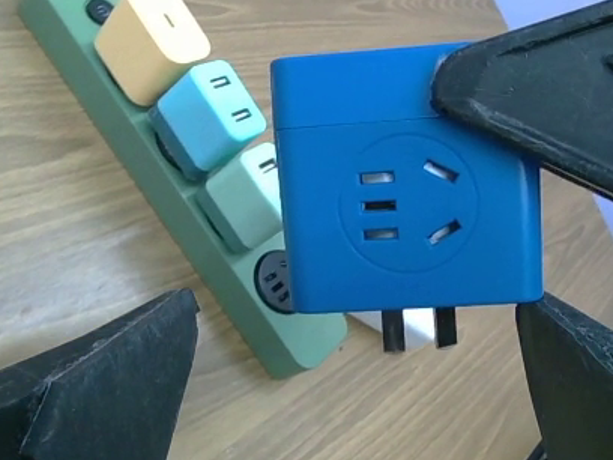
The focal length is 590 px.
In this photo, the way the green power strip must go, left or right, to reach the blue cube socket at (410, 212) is right.
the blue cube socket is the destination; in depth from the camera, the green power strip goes closer
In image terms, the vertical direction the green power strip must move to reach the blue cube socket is up.
